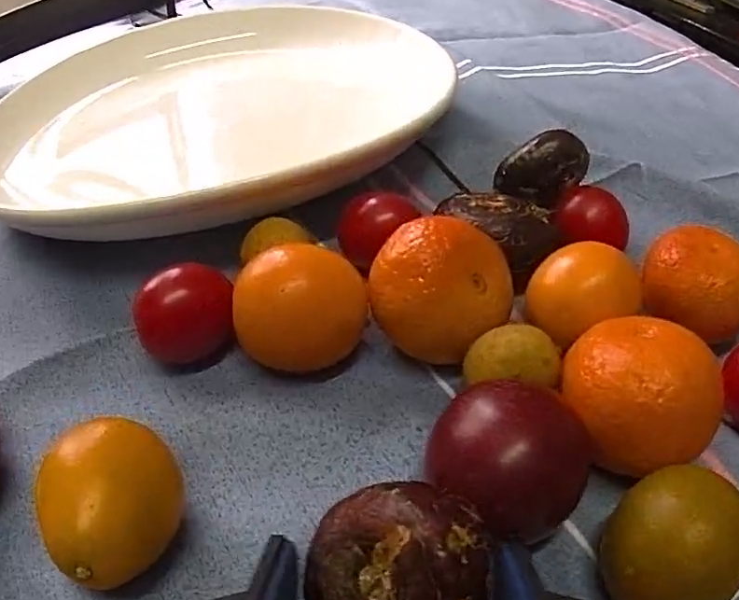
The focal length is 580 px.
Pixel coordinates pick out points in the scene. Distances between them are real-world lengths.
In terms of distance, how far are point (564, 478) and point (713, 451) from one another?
0.070 m

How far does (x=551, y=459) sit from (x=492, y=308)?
0.057 m

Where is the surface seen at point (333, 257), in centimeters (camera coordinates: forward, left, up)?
(16.5, 1.0, 1.2)

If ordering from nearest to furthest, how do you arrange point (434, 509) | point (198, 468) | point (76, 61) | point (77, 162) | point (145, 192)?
1. point (434, 509)
2. point (198, 468)
3. point (145, 192)
4. point (77, 162)
5. point (76, 61)

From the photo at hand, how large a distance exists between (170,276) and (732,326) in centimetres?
17.9

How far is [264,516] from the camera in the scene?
133mm

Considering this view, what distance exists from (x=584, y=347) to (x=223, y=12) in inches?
13.57

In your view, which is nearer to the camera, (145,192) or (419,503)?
(419,503)

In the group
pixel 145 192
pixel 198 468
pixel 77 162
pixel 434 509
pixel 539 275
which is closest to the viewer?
pixel 434 509

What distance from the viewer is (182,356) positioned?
16.1 centimetres

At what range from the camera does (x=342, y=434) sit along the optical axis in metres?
0.151

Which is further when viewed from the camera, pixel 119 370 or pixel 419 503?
pixel 119 370

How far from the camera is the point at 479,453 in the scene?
112 millimetres

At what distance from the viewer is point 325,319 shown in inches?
6.15

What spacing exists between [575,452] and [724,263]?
0.101 meters

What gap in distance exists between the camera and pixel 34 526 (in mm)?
128

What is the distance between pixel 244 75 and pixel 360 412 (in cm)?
25.6

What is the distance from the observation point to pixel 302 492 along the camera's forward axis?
13.8 cm

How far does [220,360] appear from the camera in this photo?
0.565 feet

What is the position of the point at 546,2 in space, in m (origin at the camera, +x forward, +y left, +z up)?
(0.507, -0.170, 0.309)

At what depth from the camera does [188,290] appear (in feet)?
0.529

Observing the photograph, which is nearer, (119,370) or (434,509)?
(434,509)

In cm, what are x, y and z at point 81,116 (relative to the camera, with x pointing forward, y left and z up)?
(30.1, 16.9, 11.6)
